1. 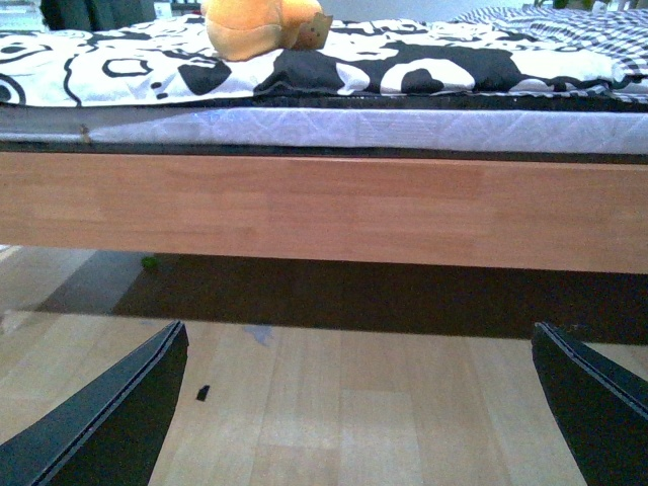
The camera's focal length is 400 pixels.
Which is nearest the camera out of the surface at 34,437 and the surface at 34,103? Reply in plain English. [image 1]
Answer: The surface at 34,437 is nearer.
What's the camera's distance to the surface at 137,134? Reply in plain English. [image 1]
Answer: Maybe 572 mm.
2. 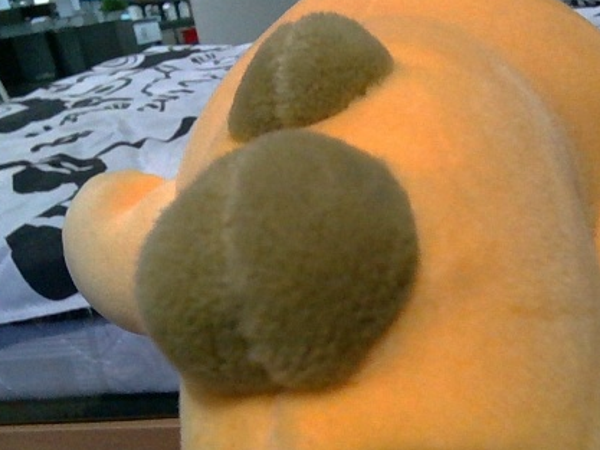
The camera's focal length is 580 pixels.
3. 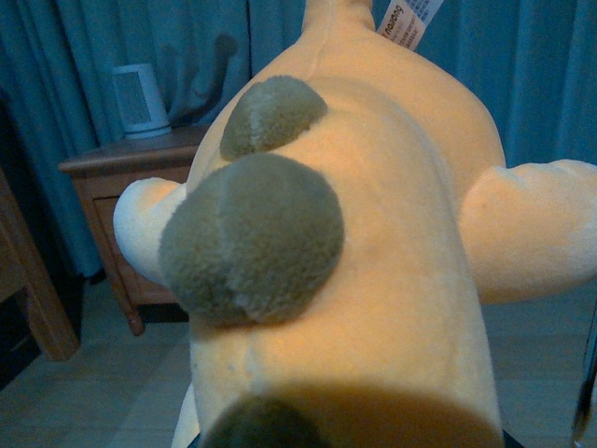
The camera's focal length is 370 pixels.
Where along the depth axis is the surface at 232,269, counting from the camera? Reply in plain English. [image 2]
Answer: Somewhere near 69 mm.
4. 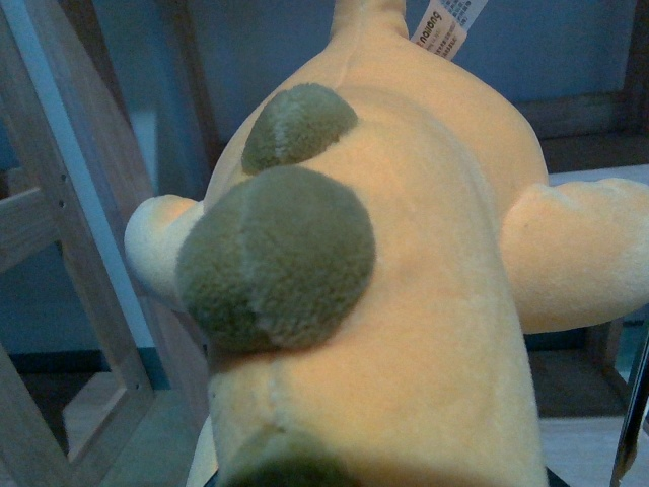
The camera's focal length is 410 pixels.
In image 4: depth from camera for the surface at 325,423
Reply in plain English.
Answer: Maybe 61 mm.
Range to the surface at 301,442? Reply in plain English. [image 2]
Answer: Estimated at 71 mm.
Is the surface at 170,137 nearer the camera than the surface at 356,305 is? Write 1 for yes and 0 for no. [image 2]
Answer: 0
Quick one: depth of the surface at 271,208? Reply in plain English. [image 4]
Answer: I'd say 63 mm.
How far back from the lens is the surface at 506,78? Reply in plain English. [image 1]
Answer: Estimated at 522 mm.
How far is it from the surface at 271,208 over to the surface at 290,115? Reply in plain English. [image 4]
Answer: That's roughly 19 mm.
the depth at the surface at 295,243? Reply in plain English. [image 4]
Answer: It's roughly 62 mm from the lens.
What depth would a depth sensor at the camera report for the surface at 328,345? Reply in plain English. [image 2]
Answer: It's about 70 mm away.
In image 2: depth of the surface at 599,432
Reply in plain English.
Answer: Estimated at 75 mm.
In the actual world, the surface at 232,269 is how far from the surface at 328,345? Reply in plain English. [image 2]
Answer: Roughly 15 mm in a straight line.
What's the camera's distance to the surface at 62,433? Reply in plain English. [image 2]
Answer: About 348 mm from the camera.
